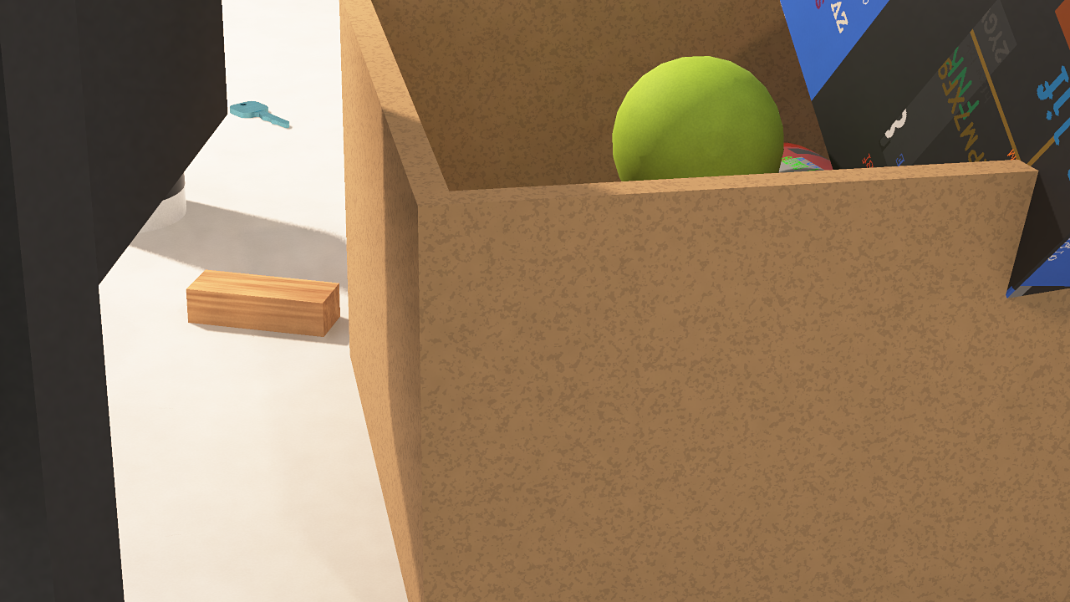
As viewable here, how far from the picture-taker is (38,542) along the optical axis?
0.527 metres

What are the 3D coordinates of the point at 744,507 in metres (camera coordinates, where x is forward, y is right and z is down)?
(0.706, 0.071, 0.070)

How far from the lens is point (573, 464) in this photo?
0.687 metres

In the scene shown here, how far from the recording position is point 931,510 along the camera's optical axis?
720mm

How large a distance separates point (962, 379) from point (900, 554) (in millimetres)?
69

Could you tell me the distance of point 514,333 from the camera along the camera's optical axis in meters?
0.664

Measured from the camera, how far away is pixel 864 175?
670 mm

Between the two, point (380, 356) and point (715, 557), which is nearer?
point (715, 557)

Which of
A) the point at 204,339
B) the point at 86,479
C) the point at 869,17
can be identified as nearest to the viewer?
the point at 86,479

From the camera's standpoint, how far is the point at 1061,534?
73.4 centimetres

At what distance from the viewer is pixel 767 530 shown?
0.711 metres

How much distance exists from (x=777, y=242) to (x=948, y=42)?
110mm

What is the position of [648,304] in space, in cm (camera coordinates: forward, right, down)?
(66.9, 3.6, 0.1)

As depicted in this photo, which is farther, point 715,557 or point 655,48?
point 655,48

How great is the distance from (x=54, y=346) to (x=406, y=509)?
232 mm

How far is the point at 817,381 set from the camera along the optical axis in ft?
2.268

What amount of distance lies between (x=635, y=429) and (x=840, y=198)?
101 mm
